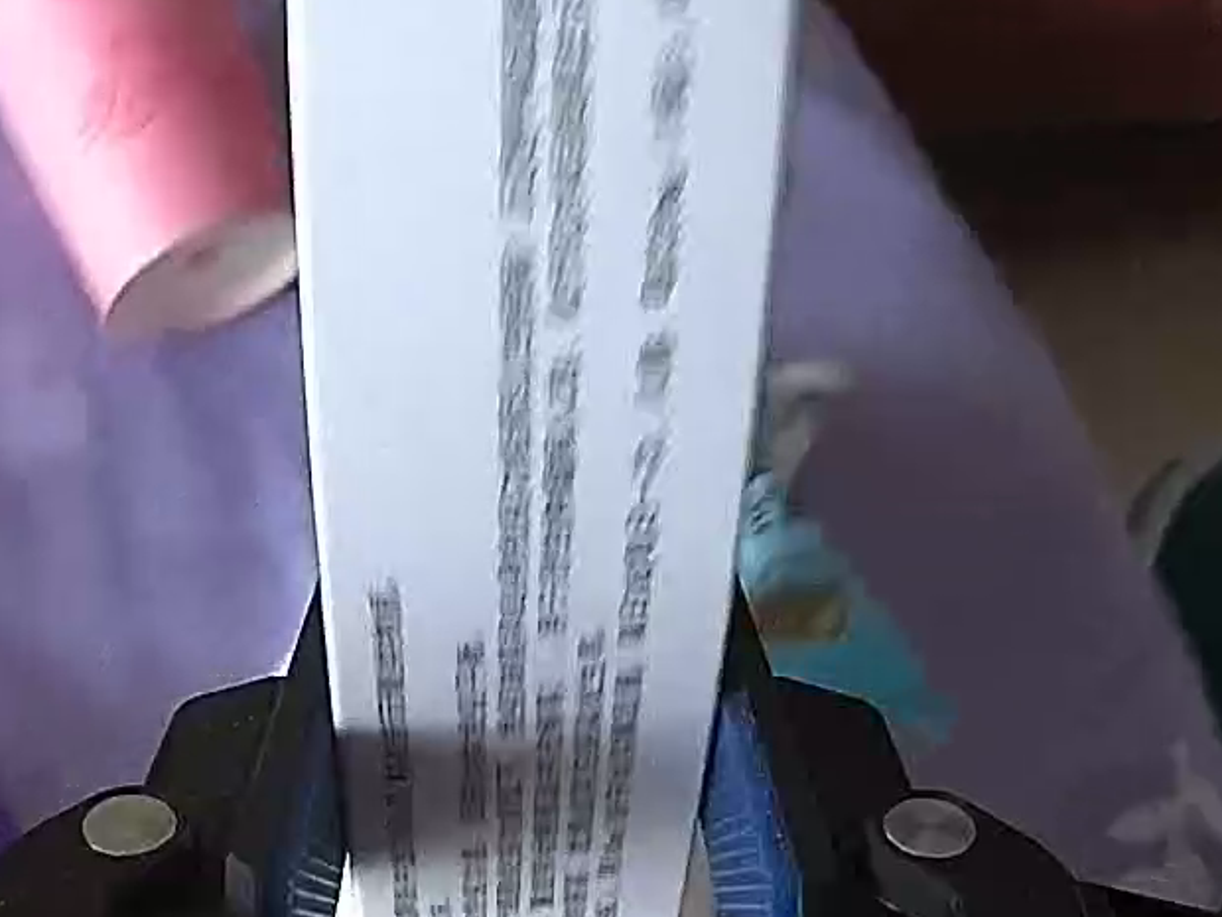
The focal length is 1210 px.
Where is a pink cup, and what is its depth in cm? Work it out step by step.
Pixel: (119, 73)
Edges: (29, 180), (252, 57)
Span in pixels = sqrt((252 - 29)**2 + (180 - 57)**2) = 255 px
Physical span ~ 5.9 cm
Depth = focal length * physical span / span in pixels = 1210 * 5.9 / 255 = 28.0 cm
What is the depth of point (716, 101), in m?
0.075
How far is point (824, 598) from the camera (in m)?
0.216
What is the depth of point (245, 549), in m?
0.260
